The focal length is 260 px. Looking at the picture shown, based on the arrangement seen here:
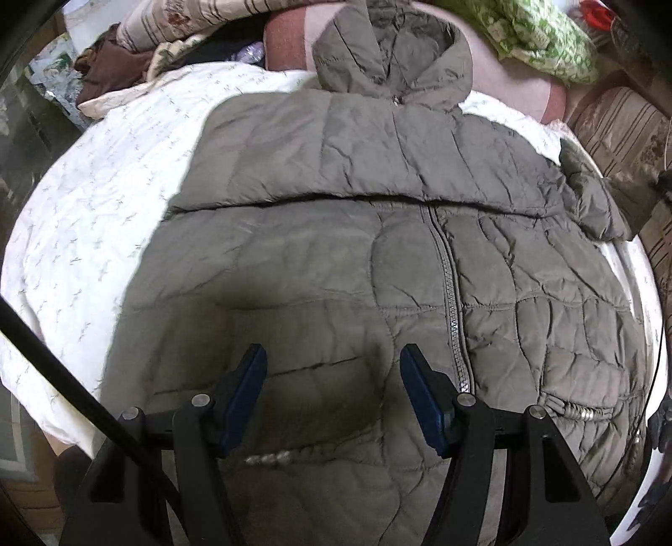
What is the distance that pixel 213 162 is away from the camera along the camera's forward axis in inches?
7.63

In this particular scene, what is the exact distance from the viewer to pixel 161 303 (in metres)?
0.152

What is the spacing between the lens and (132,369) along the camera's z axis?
12.6 cm

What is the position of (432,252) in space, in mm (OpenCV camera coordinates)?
(73, -22, 182)

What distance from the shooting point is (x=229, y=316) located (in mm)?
152

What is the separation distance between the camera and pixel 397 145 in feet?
0.686

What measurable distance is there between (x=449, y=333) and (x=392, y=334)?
0.128 feet

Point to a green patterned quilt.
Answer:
(546, 38)

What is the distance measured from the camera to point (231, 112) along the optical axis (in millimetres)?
221

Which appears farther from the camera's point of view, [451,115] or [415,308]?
[451,115]

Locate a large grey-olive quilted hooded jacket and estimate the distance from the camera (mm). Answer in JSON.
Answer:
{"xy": [336, 252], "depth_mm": 176}

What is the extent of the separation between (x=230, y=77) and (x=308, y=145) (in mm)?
415

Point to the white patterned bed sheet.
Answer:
(105,201)

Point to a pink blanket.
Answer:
[525,92]

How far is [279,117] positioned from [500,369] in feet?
0.944

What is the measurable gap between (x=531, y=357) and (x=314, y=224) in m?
0.188

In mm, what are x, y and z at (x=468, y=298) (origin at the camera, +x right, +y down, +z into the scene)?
(93, 12, 163)

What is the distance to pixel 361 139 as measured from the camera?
0.677 feet

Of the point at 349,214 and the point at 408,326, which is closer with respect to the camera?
the point at 408,326

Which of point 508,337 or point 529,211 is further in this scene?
point 529,211

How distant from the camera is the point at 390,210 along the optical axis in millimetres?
203
